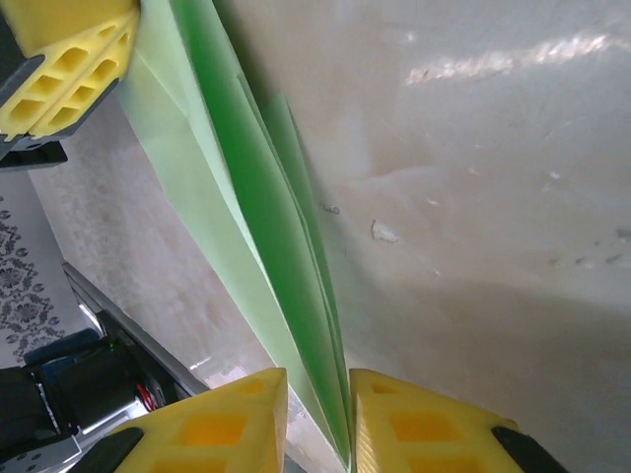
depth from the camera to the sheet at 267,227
~10.3 cm
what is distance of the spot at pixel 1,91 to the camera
~10.5 cm
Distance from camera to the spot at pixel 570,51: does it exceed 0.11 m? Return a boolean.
false
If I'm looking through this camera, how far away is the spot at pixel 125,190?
~21.6 cm
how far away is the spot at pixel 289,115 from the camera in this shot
~9.4 cm
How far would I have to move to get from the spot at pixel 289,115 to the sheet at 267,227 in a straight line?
~2.9 cm
